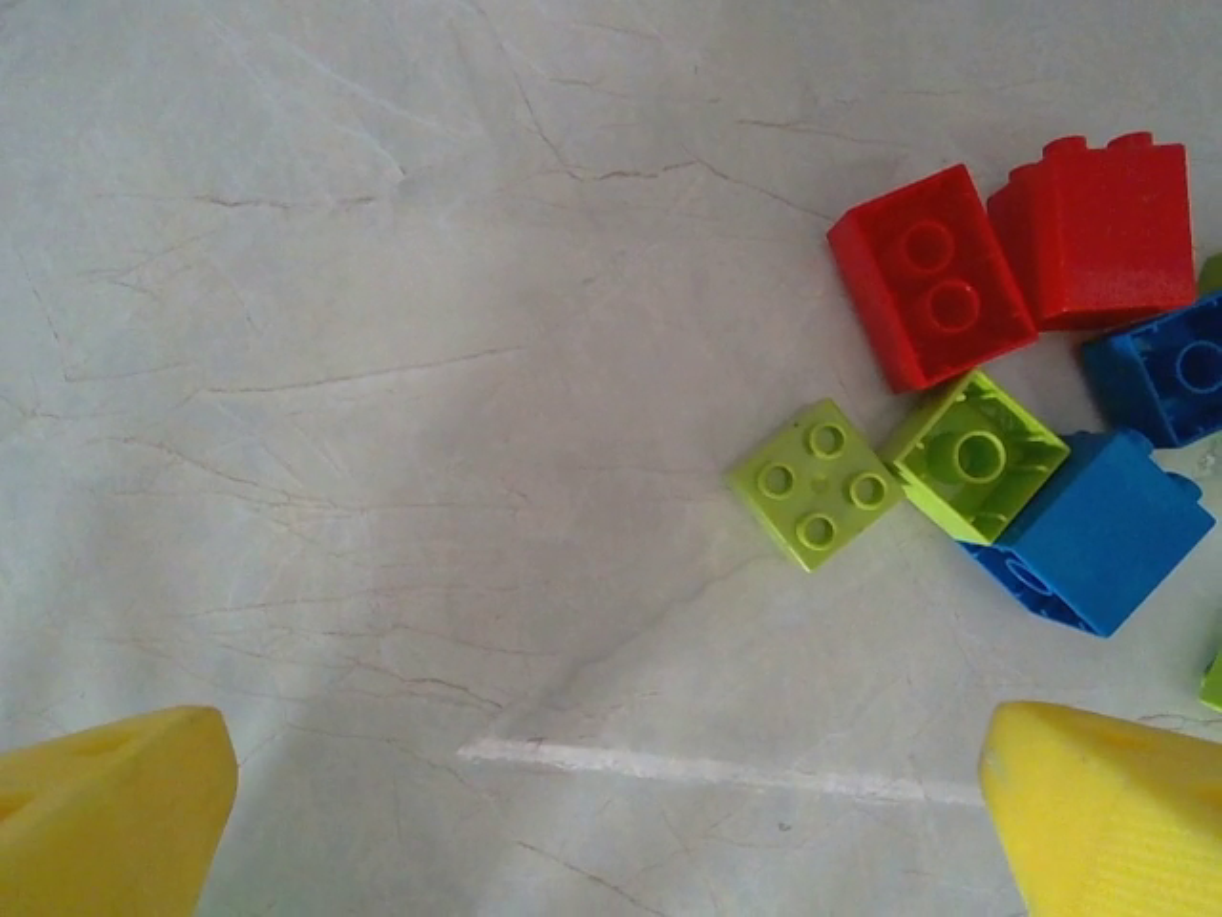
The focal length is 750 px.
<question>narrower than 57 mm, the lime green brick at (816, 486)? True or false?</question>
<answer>True.</answer>
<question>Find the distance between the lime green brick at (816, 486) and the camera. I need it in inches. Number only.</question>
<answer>7.4</answer>
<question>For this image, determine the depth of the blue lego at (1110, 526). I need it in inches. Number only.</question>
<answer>6.8</answer>
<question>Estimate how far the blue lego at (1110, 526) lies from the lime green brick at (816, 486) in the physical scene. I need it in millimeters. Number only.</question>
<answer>67</answer>
